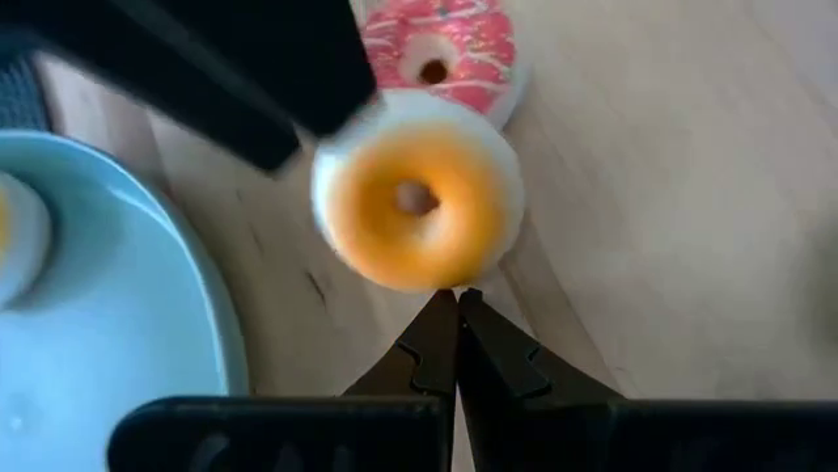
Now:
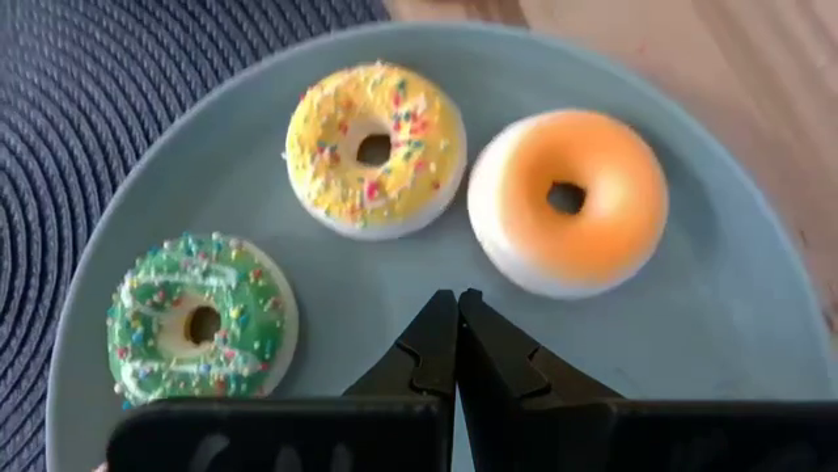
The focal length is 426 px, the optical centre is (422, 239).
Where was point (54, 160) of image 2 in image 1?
out of view
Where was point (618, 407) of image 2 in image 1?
on the gripper
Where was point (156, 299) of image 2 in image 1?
out of view
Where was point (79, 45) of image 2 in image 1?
out of view
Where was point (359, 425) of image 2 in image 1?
on the gripper
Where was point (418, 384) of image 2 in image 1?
on the gripper
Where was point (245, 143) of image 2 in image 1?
out of view
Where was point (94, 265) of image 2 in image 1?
out of view
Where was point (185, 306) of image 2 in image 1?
out of view
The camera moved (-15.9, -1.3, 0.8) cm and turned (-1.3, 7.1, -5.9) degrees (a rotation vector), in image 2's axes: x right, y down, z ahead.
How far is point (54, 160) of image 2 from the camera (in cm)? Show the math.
Same point in image 1: out of view, so can't triangulate
Estimated depth ≈ 14.3 cm
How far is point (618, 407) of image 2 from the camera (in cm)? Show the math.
Same point in image 1: it moves with the camera, so can't triangulate
Estimated depth ≈ 3.6 cm
